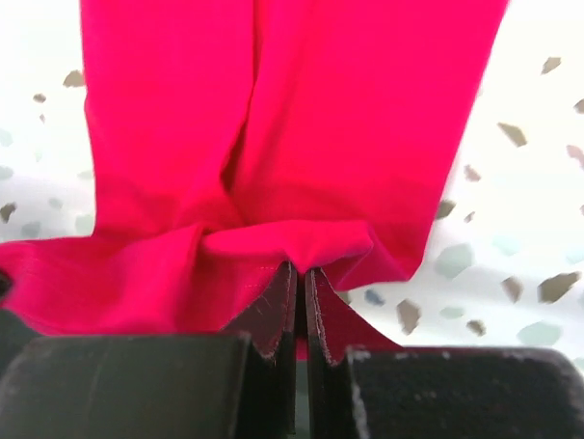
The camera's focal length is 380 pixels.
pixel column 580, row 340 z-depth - 18.2 centimetres.
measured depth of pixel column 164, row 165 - 21.3 centimetres.
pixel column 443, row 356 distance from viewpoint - 3.2 centimetres.
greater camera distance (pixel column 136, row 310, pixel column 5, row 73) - Pixel column 5, row 73.
